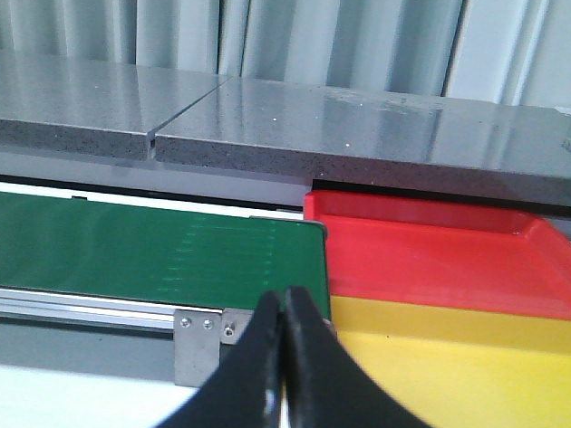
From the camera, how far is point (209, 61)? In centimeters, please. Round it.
120 cm
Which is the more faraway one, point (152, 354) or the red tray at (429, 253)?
the red tray at (429, 253)
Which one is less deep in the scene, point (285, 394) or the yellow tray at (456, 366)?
point (285, 394)
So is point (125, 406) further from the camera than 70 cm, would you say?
no
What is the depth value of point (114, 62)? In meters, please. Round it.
1.16 m
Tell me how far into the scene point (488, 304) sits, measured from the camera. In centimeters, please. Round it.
41 cm
